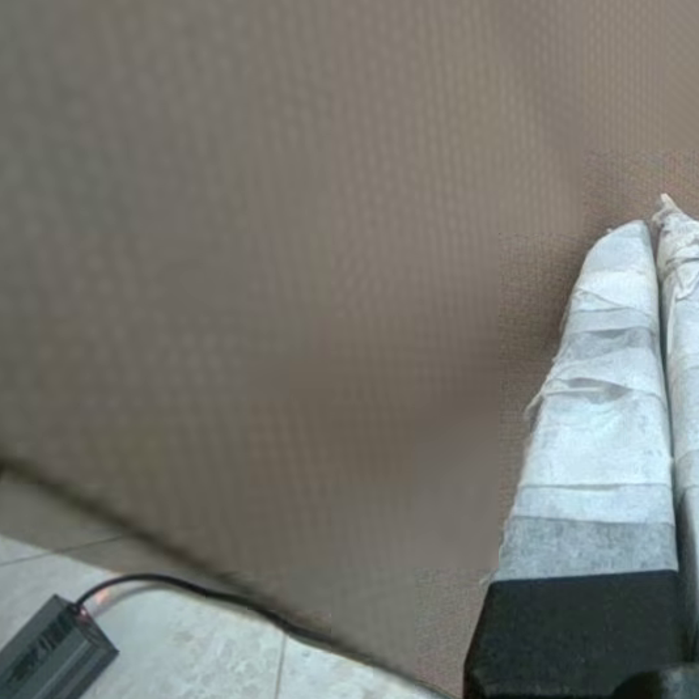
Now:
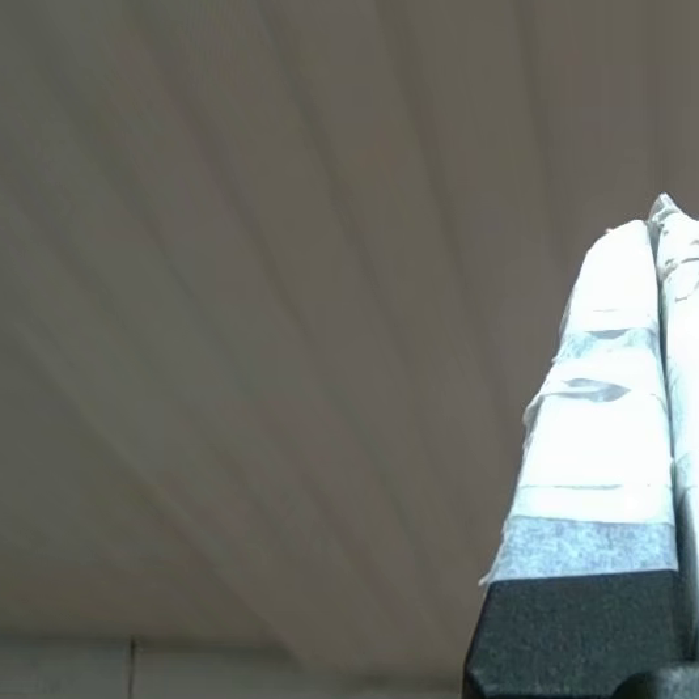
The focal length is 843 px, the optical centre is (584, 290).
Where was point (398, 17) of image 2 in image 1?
out of view
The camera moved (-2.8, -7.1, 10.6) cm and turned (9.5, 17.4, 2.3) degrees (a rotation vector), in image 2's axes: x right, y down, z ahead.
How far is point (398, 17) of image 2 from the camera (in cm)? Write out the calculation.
In image 1: out of view, so can't triangulate
Depth by eye ≈ 32.3 cm
